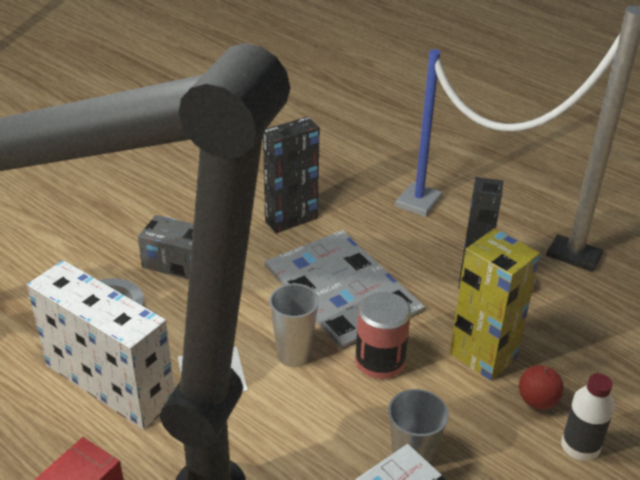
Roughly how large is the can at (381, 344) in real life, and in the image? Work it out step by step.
Physical size ≈ 12.6 cm
Opposite edges: (379, 378), (385, 292)
Size in pixels = √((385 - 379)² + (378 - 292)²) = 86 px
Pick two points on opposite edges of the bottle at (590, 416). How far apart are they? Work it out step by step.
Physical size ≈ 5.0 cm
Opposite edges: (570, 410), (609, 423)
Size in pixels = √((609 - 570)² + (423 - 410)²) = 41 px
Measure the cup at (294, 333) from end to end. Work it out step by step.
Physical size ≈ 12.1 cm
Opposite edges: (294, 284), (294, 366)
Size in pixels = 366 - 284 = 82 px
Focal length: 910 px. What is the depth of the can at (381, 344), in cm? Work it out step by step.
Depth = focal length × physical size / size in pixels = 910 × 12.6 / 86 = 133.3 cm
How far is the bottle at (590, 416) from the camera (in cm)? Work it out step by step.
Depth = focal length × physical size / size in pixels = 910 × 5.0 / 41 = 111.0 cm
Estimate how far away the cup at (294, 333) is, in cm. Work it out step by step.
Depth = focal length × physical size / size in pixels = 910 × 12.1 / 82 = 134.3 cm
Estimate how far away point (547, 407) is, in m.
1.26
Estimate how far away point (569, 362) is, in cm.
135.1
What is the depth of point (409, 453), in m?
1.11
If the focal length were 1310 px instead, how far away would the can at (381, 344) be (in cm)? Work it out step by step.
Depth = focal length × physical size / size in pixels = 1310 × 12.6 / 86 = 191.9 cm
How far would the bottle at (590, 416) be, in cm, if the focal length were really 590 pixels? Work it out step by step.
Depth = focal length × physical size / size in pixels = 590 × 5.0 / 41 = 72.0 cm
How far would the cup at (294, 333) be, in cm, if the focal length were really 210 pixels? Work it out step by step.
Depth = focal length × physical size / size in pixels = 210 × 12.1 / 82 = 31.0 cm
